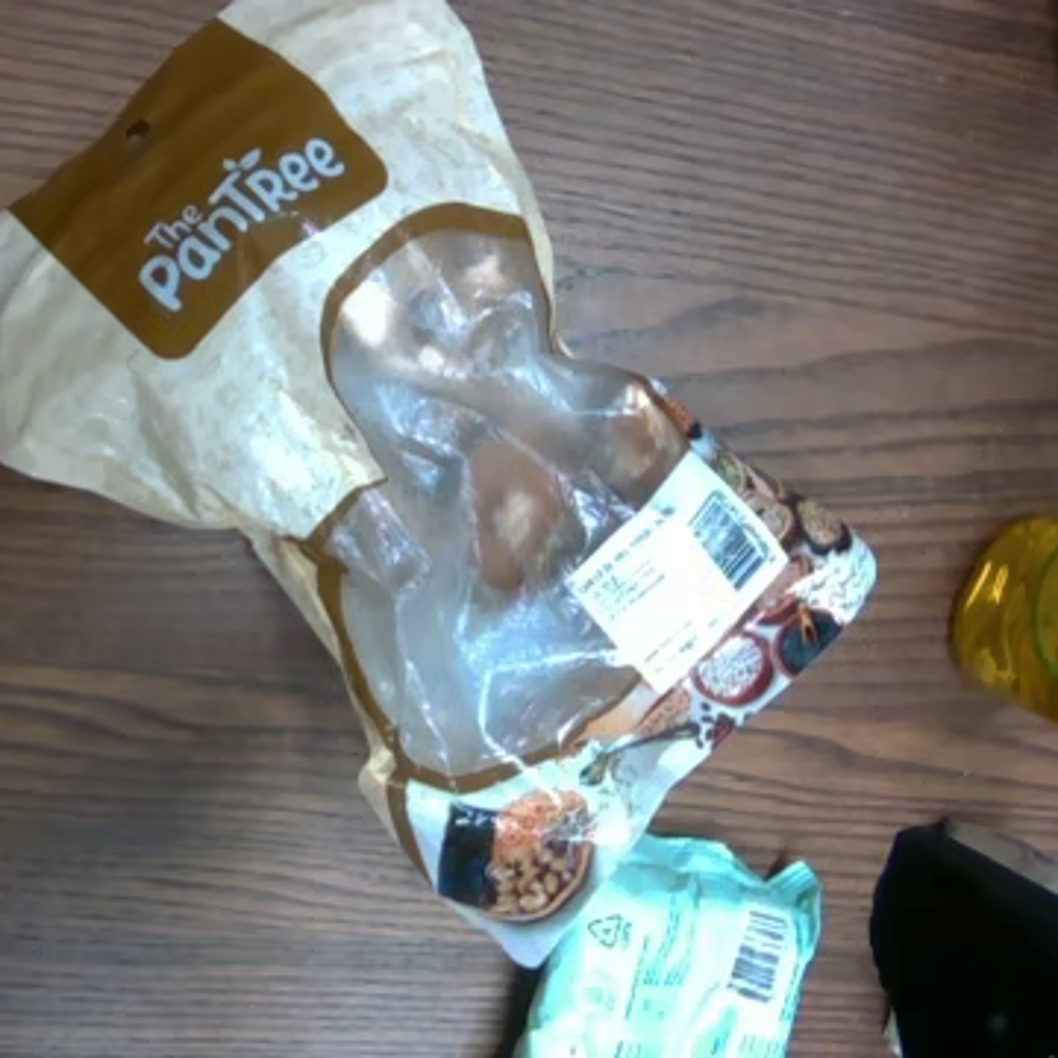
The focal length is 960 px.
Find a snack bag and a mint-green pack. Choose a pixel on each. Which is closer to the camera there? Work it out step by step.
Snack bag: at (236, 339), depth ~ 20.0 cm
Mint-green pack: at (686, 950), depth ~ 25.9 cm
Depths: 20.0 < 25.9
Answer: snack bag
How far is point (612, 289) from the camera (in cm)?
26.5
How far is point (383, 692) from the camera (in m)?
0.223
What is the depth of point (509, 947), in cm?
21.8
